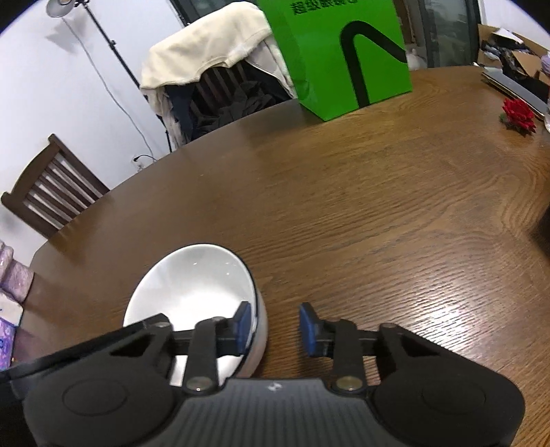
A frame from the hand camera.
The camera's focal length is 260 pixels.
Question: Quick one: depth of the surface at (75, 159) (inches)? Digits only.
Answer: 31.9

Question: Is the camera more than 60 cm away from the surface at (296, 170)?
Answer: No.

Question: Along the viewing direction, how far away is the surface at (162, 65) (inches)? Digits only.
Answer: 30.9

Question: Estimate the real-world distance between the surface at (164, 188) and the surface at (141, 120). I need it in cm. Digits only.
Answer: 130.2

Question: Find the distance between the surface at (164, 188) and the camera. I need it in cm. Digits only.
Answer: 37.9

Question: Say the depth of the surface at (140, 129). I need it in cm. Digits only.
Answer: 130.9

